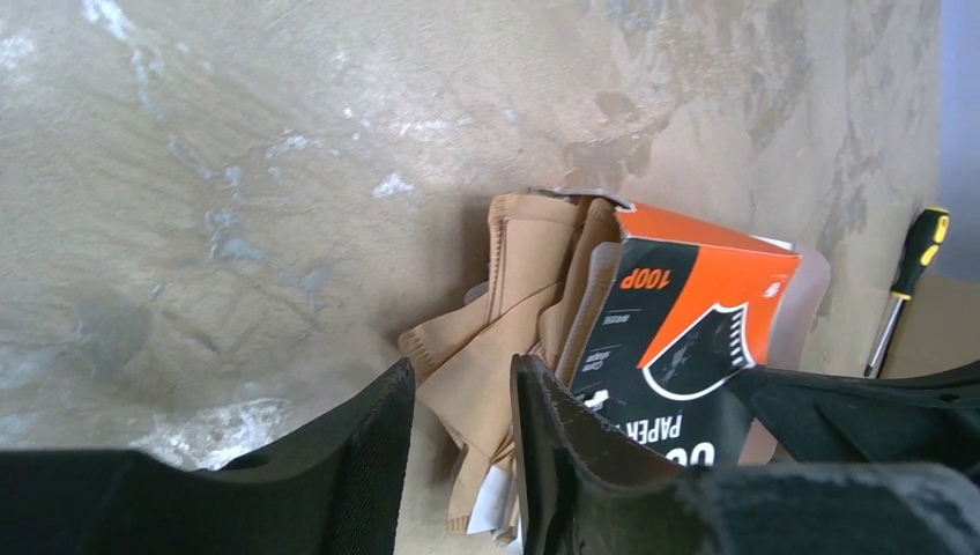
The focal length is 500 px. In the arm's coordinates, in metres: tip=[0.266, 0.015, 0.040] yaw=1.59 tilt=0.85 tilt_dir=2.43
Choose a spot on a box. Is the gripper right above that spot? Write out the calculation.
Box: at (682, 324)
Spot straight below the gripper: (440, 346)
Gap right in the image: about 0.096 m
Gap up in the image: about -0.005 m, ignoring height (the point only appears above the landing spot because of the viewpoint)
Image right, in the arm's axes = (cos(yaw), sin(yaw)) = (cos(1.59), sin(1.59)) = (-0.019, 1.000)
Image up, in the arm's axes = (-sin(yaw), cos(yaw)) = (-1.000, -0.019)
Move = gap right * image right + gap up * image up = 0.096 * (-0.019, 1.000) + (-0.005) * (-1.000, -0.019) = (0.003, 0.096) m
Goal = tip + move = (0.266, 0.015) + (0.003, 0.096) = (0.269, 0.111) m
Distance to move = sqrt(0.003^2 + 0.096^2) = 0.096 m
Lined up (within 0.02 m)? 0.096 >= 0.02, so no
